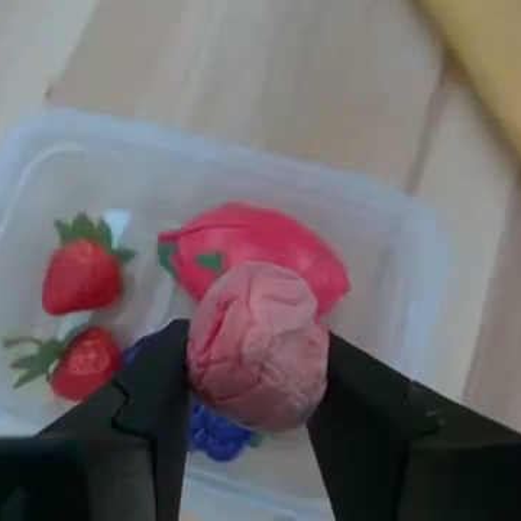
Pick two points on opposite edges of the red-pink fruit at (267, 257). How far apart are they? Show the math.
True span ≈ 7.4 cm
Edge pixels: (157, 245), (343, 266)
Span in the image = √((343 − 157)² + (266 − 245)²) = 187 px
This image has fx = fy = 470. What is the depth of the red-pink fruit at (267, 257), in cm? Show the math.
Distance from the camera = focal length × true span ÷ span in the image = 470 × 7.4 ÷ 187 = 18.6 cm
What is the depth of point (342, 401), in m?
0.079
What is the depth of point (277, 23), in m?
0.248
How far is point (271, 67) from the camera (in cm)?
24.2
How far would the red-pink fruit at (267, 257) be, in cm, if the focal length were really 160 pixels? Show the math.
Distance from the camera = focal length × true span ÷ span in the image = 160 × 7.4 ÷ 187 = 6.3 cm
